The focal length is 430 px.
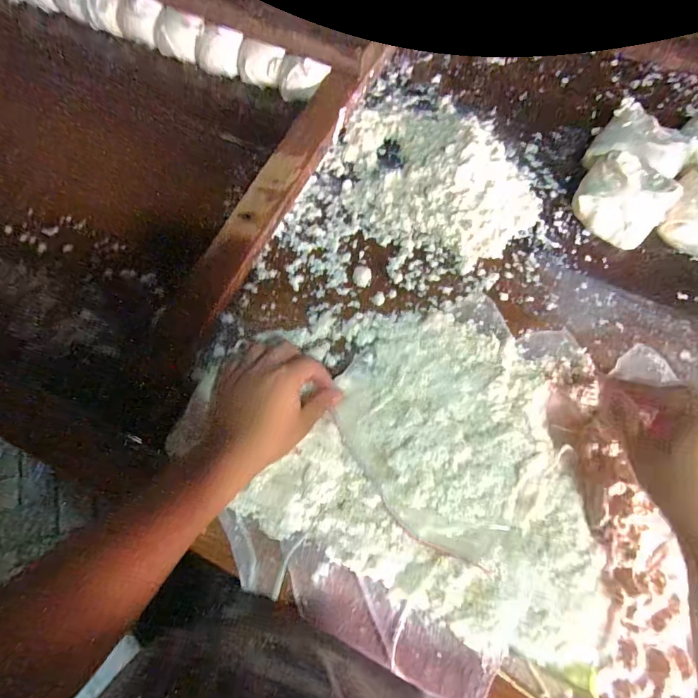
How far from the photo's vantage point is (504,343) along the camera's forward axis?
1.324 feet

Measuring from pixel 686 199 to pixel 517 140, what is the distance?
0.182m

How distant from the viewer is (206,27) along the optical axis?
515 mm

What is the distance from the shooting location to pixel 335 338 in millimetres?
410

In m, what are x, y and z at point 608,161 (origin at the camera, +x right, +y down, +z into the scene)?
(0.261, -0.188, 0.430)

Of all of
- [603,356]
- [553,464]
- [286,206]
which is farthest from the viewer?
[286,206]

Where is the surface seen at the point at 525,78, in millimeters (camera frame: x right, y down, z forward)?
(215, -329, 521)

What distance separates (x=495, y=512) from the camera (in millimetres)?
336

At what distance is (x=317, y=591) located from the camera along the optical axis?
1.060ft

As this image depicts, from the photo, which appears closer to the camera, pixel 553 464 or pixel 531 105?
pixel 553 464

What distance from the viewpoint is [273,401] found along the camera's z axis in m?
0.329

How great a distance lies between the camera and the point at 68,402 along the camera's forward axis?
0.401 meters

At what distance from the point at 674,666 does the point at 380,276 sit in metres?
0.383

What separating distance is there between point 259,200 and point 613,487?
40.3 centimetres

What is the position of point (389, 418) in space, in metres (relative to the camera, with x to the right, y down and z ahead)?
(0.035, 0.060, 0.372)

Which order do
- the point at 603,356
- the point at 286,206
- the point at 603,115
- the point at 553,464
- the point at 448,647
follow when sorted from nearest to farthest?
the point at 448,647 < the point at 553,464 < the point at 603,356 < the point at 286,206 < the point at 603,115

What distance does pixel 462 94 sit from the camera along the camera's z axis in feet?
1.704

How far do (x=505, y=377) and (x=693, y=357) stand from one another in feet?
0.603

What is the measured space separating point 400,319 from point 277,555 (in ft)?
0.757

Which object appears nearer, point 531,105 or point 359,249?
point 359,249

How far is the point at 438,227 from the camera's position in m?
0.446

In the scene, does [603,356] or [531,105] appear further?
[531,105]

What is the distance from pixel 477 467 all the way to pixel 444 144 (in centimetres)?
34.1
